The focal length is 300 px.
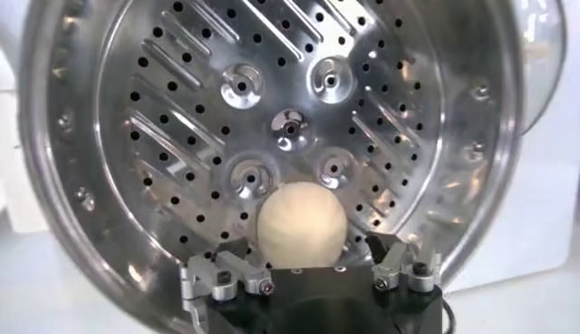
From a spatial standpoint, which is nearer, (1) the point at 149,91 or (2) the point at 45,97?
(2) the point at 45,97

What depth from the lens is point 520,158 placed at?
1.557 ft

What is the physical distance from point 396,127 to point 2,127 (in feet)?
0.899

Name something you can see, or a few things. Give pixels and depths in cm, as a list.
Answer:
- steamer (181, 109): 22.6 cm
- baozi (302, 225): 24.2 cm

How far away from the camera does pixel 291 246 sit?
0.241 meters

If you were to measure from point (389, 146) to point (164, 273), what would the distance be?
0.684ft

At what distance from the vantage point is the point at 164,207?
0.237m

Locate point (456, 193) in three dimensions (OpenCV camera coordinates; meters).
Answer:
(0.132, 0.017, 0.240)

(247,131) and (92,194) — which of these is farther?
(247,131)

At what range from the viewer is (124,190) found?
0.221m

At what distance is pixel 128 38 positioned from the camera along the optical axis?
0.663 ft

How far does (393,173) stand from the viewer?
0.894 ft

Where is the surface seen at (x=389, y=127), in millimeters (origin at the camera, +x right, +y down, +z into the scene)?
(86, -40, 264)

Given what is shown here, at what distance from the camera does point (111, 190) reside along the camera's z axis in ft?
0.699

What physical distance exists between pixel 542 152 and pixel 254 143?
0.499 metres

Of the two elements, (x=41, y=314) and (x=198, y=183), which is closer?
(x=198, y=183)

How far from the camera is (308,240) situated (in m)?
0.241

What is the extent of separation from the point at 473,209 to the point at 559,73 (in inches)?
15.54
